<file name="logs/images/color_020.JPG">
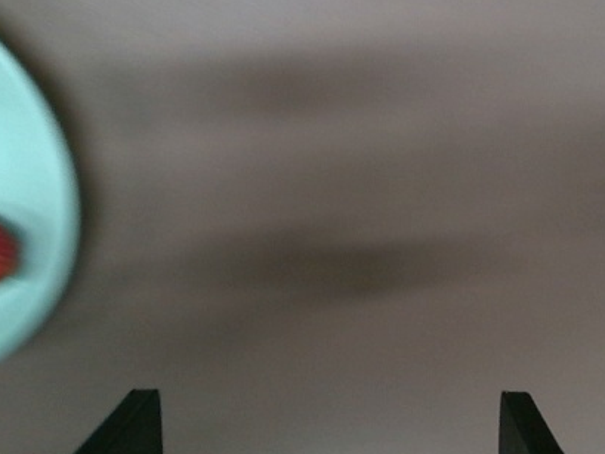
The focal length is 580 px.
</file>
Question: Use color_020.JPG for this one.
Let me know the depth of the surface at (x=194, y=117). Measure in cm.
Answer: roughly 27.3 cm

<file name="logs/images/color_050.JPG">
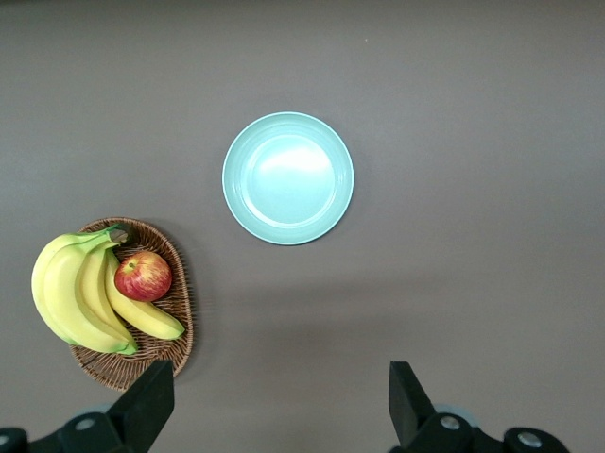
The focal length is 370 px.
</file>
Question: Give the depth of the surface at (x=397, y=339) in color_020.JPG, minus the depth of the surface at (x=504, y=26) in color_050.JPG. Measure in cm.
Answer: -21.7 cm

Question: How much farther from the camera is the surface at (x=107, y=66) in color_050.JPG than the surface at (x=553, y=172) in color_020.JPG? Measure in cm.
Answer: 27.9 cm

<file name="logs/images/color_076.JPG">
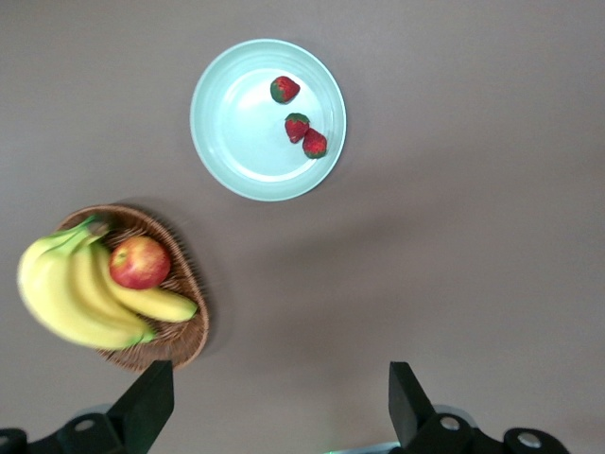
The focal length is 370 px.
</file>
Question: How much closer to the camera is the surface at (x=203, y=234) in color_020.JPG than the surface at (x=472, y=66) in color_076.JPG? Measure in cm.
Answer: 16.3 cm

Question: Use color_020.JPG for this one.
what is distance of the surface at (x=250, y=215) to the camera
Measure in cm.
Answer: roughly 29.2 cm

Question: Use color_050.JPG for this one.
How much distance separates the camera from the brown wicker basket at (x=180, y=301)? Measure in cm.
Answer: roughly 57.8 cm

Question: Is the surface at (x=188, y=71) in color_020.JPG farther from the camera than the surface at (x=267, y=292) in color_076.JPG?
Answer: no

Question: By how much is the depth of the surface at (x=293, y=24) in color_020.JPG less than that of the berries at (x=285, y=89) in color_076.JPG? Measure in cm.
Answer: 18.6 cm

